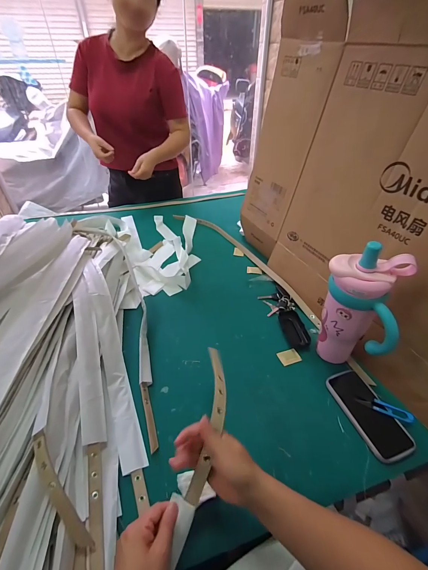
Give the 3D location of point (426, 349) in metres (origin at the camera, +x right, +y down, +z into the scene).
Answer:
(0.414, 0.126, 0.544)

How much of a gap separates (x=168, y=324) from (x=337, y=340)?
412mm

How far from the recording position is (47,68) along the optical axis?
6.072 ft

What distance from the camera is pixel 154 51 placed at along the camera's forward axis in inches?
43.38

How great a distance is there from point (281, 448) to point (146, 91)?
4.244 feet

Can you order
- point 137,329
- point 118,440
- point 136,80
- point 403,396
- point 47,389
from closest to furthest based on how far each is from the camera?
point 47,389 < point 118,440 < point 403,396 < point 137,329 < point 136,80

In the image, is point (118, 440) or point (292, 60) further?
point (292, 60)

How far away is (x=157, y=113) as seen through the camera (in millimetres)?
1172

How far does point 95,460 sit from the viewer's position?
472 mm

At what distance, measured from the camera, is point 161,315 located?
766 mm

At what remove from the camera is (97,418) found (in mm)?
513

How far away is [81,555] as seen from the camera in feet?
1.294

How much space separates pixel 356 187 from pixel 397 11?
29.4cm

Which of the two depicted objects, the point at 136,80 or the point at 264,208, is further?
the point at 136,80

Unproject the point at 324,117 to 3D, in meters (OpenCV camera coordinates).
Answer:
(0.264, -0.401, 0.668)

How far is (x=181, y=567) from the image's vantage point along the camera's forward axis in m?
0.399

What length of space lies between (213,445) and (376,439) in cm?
34.5

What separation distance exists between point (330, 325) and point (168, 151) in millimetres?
981

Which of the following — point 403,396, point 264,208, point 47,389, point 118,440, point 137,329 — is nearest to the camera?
point 47,389

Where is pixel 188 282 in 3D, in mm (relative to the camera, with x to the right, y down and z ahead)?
(-78, -9, 845)

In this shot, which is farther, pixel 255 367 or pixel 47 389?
pixel 255 367

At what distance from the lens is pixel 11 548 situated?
13.93 inches

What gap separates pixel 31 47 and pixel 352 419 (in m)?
2.574
